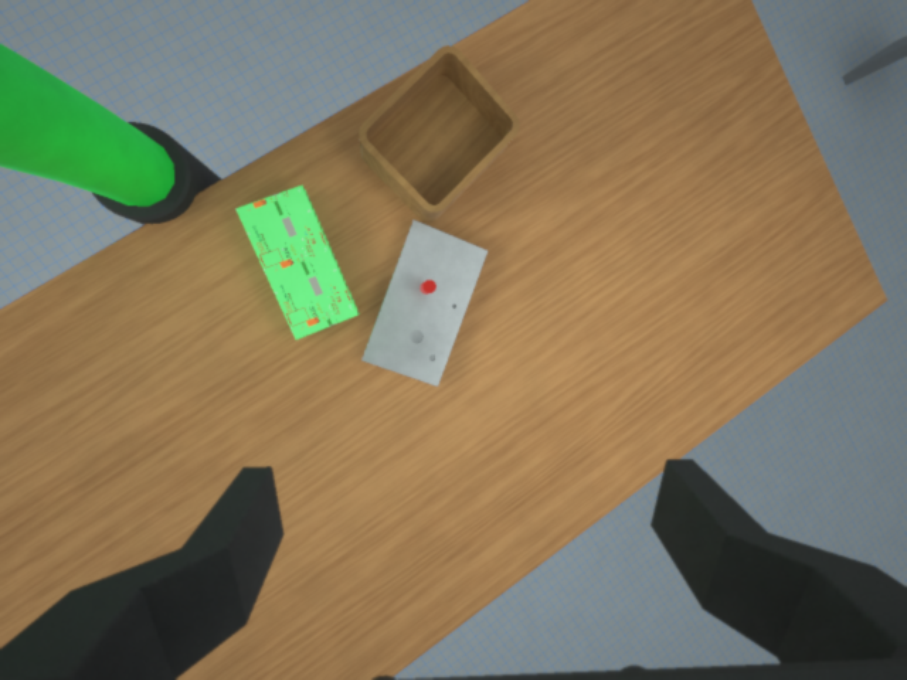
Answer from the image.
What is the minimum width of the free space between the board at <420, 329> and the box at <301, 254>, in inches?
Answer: around 0.7 in
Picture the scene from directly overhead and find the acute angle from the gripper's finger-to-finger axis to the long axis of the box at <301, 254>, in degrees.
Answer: around 68 deg
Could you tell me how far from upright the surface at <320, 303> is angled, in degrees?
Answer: around 90 deg
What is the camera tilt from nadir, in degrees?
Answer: around 11 deg
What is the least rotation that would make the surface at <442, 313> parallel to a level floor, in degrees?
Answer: around 0 deg
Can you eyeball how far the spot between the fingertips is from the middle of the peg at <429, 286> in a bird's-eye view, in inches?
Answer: around 3.1 in
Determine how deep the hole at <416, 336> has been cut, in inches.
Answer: around 0.2 in
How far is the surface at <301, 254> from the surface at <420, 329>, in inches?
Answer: around 5.5 in
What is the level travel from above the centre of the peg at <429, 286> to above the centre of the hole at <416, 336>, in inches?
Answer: around 2.1 in
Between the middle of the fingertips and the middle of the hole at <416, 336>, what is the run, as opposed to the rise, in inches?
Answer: around 1.1 in
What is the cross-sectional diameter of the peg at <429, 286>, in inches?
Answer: around 0.5 in
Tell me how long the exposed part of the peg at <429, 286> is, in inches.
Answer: around 1.3 in
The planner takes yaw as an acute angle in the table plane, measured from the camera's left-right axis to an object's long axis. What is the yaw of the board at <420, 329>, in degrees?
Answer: around 69 deg
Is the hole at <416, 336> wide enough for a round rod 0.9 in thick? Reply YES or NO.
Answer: NO
